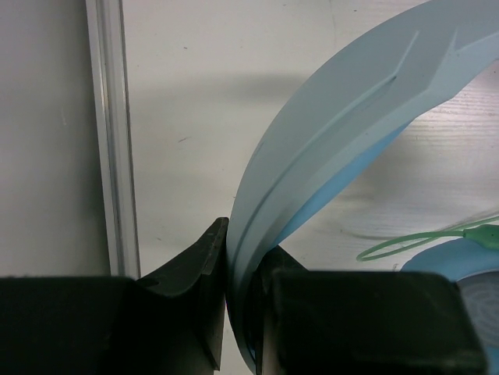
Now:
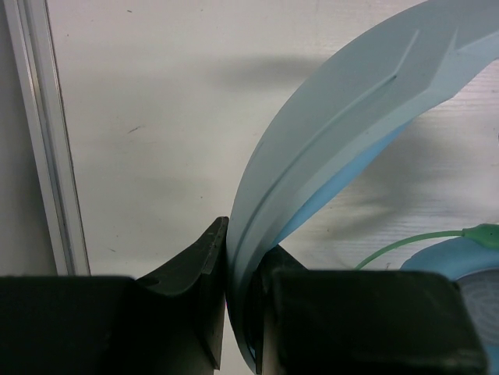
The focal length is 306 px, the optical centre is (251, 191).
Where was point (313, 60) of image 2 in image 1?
hidden
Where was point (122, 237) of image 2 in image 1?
[166, 231]
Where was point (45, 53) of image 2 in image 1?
[118, 79]
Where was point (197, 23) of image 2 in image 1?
[239, 56]
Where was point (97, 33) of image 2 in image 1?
[159, 64]
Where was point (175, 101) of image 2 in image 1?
[218, 118]
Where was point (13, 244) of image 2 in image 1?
[75, 234]
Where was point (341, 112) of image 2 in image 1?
moved
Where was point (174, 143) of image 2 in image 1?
[215, 153]
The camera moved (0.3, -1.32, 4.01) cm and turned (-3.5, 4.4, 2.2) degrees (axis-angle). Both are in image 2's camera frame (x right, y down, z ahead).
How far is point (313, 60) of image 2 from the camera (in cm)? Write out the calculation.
Match in image 1: hidden, so can't triangulate
Depth ≈ 21.8 cm
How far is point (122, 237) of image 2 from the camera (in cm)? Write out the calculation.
Match in image 1: (166, 231)
Lens distortion: small
Corrected for the turn = (166, 231) rotated by (3.5, -4.4, -2.2) degrees = (142, 217)
Disparity in x = 142 − 122 = 20 px
Pixels from centre = 142 − 251 = -109 px
Depth = (focal length × move right − pixels from centre × move ahead) ÷ disparity = (306 × 0.3 − (-109) × 4.01) ÷ 20 = (91.8 − (-437.09)) ÷ 20 = 528.89 ÷ 20 = 26.4 cm
